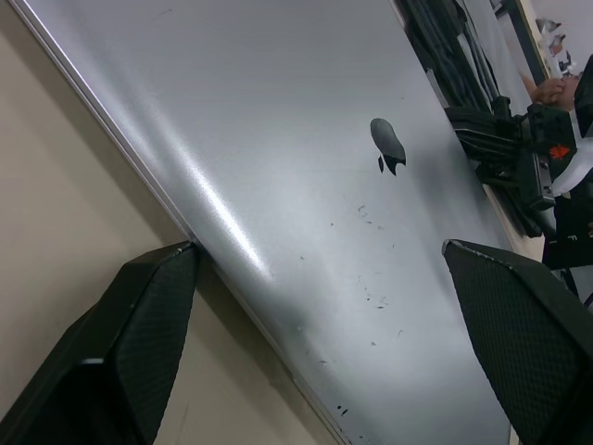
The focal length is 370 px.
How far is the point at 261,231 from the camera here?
0.10 m

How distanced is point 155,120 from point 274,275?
50mm

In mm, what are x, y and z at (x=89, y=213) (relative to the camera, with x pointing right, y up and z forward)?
(-46, 2, 81)

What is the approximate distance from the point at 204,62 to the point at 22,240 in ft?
0.21

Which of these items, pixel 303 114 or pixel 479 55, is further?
pixel 479 55

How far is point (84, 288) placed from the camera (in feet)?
0.25

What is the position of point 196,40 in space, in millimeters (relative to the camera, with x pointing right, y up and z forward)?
(-27, 51, 101)

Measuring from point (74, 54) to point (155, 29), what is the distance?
0.85 inches

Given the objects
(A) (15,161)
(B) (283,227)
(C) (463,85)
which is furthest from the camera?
(C) (463,85)

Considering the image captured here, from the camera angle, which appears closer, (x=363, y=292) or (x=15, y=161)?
(x=15, y=161)

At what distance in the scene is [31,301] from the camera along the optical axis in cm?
7.0

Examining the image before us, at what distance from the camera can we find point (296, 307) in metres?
0.10

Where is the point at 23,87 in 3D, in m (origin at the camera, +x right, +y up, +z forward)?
(-0.058, 0.029, 0.078)

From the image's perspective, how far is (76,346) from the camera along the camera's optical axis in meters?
0.06

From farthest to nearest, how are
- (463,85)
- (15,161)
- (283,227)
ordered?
(463,85), (283,227), (15,161)

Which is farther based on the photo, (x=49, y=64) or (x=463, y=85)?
(x=463, y=85)

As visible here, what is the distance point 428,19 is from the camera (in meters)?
0.32

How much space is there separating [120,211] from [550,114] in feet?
0.90

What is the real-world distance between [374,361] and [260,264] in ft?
0.17

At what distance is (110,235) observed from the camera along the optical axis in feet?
0.27

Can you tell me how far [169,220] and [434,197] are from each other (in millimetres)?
133

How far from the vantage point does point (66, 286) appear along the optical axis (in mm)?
74

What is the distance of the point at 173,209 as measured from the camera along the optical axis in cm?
9.0
